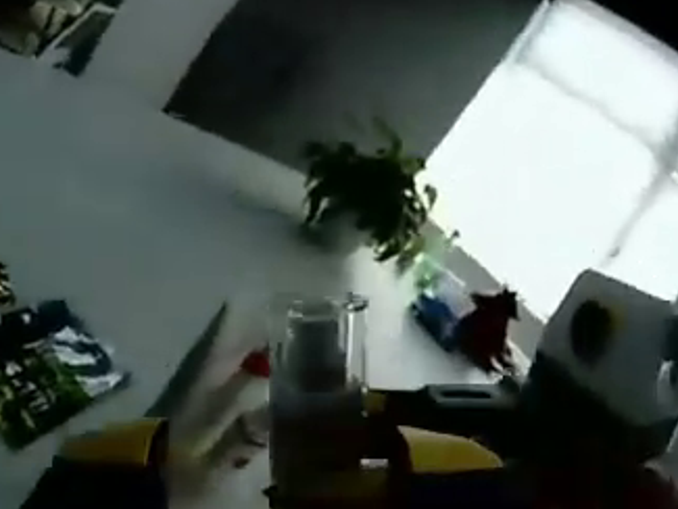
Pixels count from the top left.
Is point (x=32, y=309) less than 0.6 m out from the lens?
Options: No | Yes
Yes
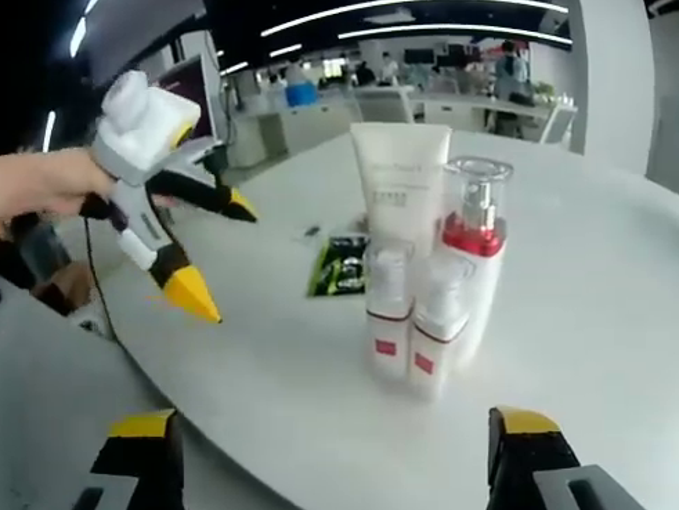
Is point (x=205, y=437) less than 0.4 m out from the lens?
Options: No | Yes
Yes
